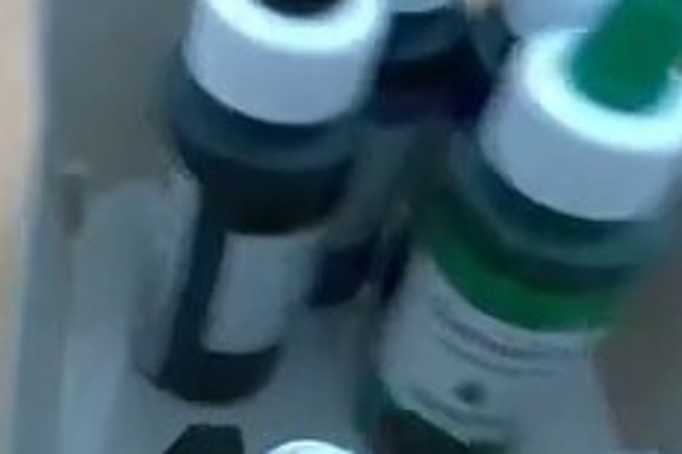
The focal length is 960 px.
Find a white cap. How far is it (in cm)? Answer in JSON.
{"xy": [284, 69], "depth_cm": 13.7}
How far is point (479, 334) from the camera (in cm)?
15.9
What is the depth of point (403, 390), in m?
0.18
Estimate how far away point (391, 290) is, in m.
0.21
